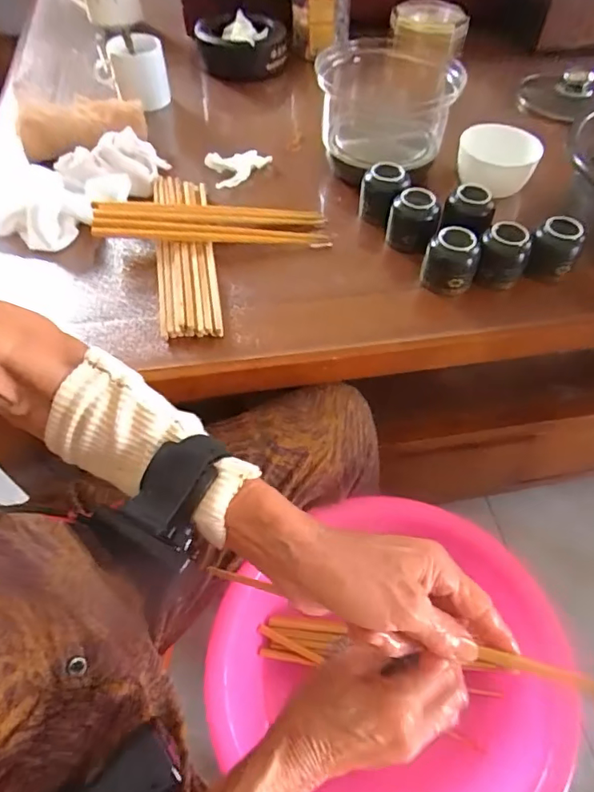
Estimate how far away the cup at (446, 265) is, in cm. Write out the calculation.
Opposite edges: (450, 226), (450, 295)
Physical span ~ 6.9 cm
Apparent span = 295 - 226 = 69 px
Focal length ~ 500 px
Distance from the camera = focal length * physical span / apparent span = 500 * 6.9 / 69 = 50.0 cm
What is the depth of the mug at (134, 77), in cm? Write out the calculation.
Opposite edges: (133, 32), (149, 112)
Physical span ~ 11.1 cm
Apparent span = sqrt((149 - 133)**2 + (112 - 32)**2) = 82 px
Distance from the camera = focal length * physical span / apparent span = 500 * 11.1 / 82 = 67.7 cm
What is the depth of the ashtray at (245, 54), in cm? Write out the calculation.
Opposite edges: (196, 47), (289, 47)
Physical span ~ 14.4 cm
Apparent span = 289 - 196 = 93 px
Distance from the camera = focal length * physical span / apparent span = 500 * 14.4 / 93 = 77.4 cm
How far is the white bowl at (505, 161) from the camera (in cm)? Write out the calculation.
Opposite edges: (456, 158), (541, 158)
Physical span ~ 10.5 cm
Apparent span = 541 - 456 = 85 px
Distance from the camera = focal length * physical span / apparent span = 500 * 10.5 / 85 = 61.8 cm
